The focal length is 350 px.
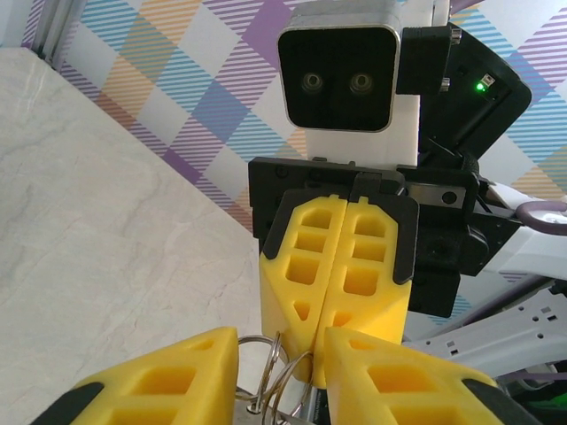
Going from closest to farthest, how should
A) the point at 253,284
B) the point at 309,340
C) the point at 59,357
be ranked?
1. the point at 309,340
2. the point at 59,357
3. the point at 253,284

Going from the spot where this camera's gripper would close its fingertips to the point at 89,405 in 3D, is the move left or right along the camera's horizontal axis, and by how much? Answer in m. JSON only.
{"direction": "left", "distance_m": 0.032}

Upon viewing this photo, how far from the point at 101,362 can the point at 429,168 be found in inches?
14.44

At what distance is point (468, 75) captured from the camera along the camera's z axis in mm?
185

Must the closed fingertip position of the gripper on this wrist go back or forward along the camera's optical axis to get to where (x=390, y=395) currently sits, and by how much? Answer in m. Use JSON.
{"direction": "back", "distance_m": 0.034}

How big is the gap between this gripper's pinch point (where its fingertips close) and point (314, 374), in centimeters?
1.4

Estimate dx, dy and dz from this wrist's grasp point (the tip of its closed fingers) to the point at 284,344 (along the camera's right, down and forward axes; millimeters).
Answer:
(1, 5, 13)

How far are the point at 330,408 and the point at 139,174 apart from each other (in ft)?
1.876

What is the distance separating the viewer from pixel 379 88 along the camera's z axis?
12.5 cm

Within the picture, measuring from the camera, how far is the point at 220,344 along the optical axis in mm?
79

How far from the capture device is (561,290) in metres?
0.371

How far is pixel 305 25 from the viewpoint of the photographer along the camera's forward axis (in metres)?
0.116

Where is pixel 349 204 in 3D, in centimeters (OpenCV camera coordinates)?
(2.7, -0.4, 13.2)

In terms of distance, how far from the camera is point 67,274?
1.300 ft

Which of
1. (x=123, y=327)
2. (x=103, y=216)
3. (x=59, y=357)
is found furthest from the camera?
(x=103, y=216)

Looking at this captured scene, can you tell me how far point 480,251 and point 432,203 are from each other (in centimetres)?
3.2

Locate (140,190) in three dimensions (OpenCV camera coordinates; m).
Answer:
(-0.225, -0.037, 0.565)

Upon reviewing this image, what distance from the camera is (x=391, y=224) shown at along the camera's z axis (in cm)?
12.2

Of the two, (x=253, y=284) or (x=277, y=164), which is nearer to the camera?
(x=277, y=164)

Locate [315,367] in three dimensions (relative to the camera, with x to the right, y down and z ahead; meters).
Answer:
(0.010, 0.043, 0.096)

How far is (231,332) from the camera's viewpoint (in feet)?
0.280

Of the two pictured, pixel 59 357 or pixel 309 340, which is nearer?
pixel 309 340

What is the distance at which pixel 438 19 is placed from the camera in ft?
0.440

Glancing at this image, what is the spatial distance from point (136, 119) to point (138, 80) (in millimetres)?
78

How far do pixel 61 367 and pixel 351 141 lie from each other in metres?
0.350

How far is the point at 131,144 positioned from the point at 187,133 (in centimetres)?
11.8

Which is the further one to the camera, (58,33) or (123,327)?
(58,33)
